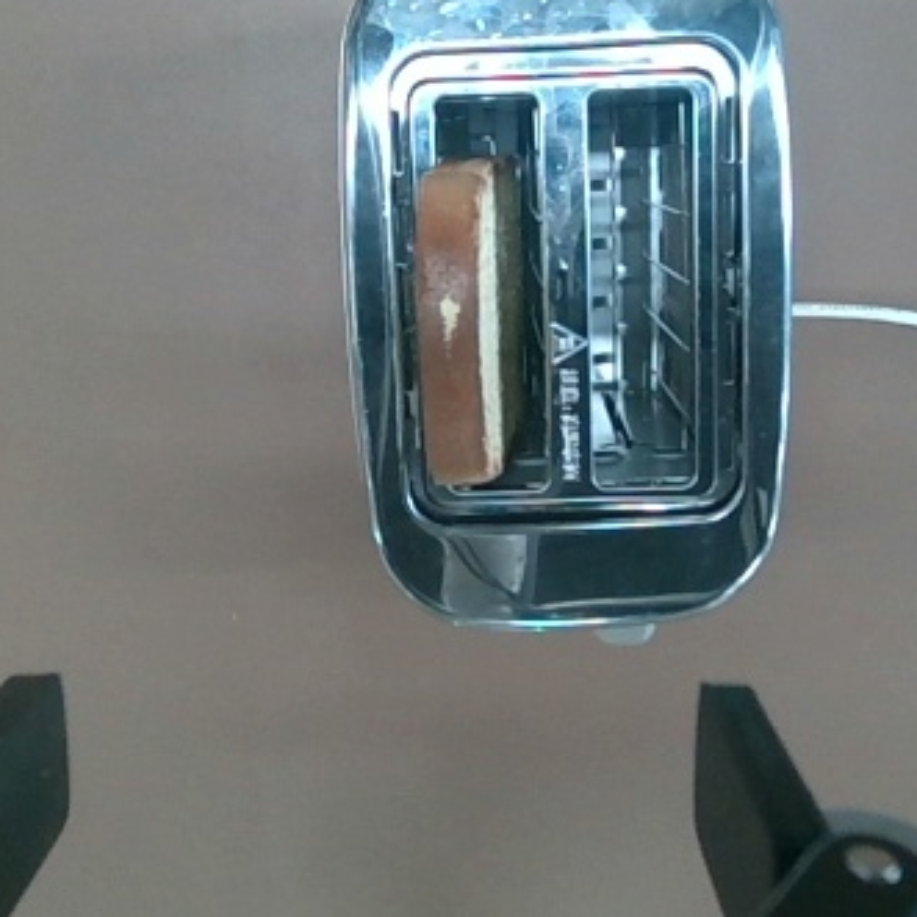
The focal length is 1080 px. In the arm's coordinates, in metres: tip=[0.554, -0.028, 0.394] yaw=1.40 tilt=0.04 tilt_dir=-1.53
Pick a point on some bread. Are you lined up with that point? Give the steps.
Bread: at (466, 214)
Where the gripper would land: (447, 439)
Offset right in the picture: about 0.007 m
Offset up in the picture: about 0.070 m
Picture right, in the arm's axes = (cos(yaw), sin(yaw)) = (cos(1.40), sin(1.40)) = (0.170, 0.985)
Picture up, in the arm's axes = (-sin(yaw), cos(yaw)) = (-0.985, 0.170)
Move = offset right * picture right + offset up * picture up = 0.007 * (0.170, 0.985) + 0.070 * (-0.985, 0.170) = (-0.068, 0.019) m
Target = tip + move = (0.554, -0.028) + (-0.068, 0.019) = (0.486, -0.009) m
Length of the move = sqrt((-0.068)^2 + 0.019^2) = 0.071 m
Lined up (within 0.02 m)? 0.071 >= 0.02, so no
